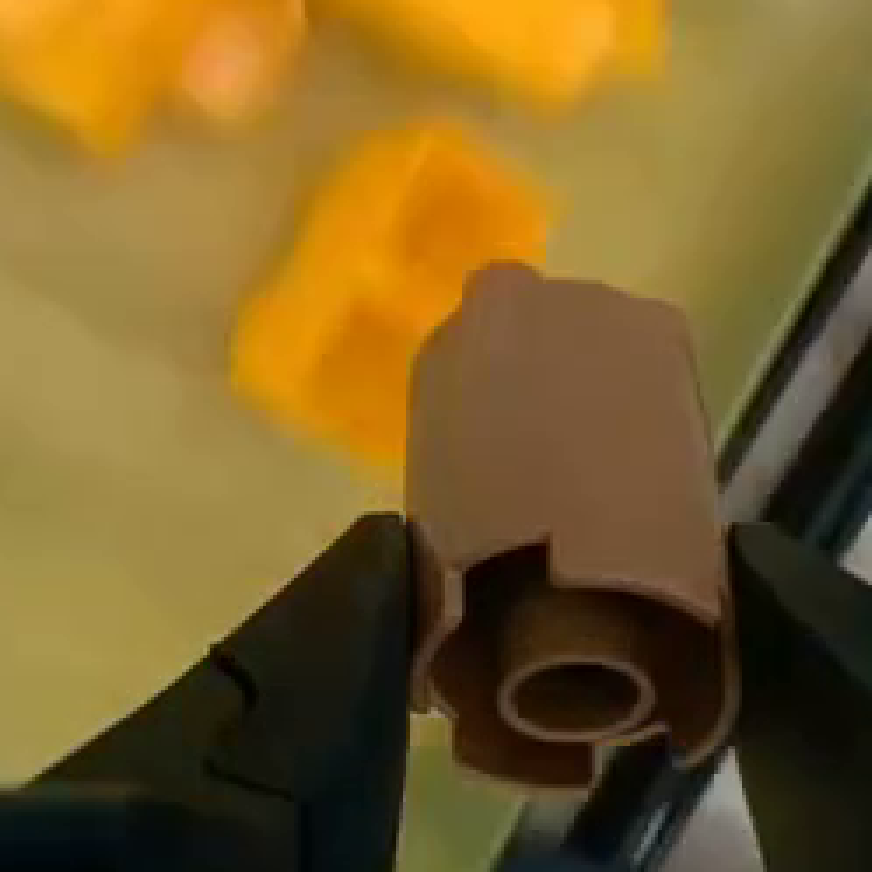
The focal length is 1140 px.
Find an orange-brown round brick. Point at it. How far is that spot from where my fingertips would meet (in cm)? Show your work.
Where the fingertips would meet: pixel (572, 569), depth ~ 10.9 cm
Orange-brown round brick: pixel (548, 495), depth ~ 9.6 cm
Ahead = object depth - fingertip depth = 9.6 - 10.9 = -1.3 cm
Right of the fingertips ~ -0.3 cm
Down from the fingertips ~ -0.8 cm
Distance = sqrt(ahead**2 + right**2 + down**2) = sqrt((-1.3)**2 + (-0.3)**2 + (-0.8)**2) = 1.6 cm
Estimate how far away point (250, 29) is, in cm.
22.7
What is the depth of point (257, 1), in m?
0.226
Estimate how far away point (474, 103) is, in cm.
28.0
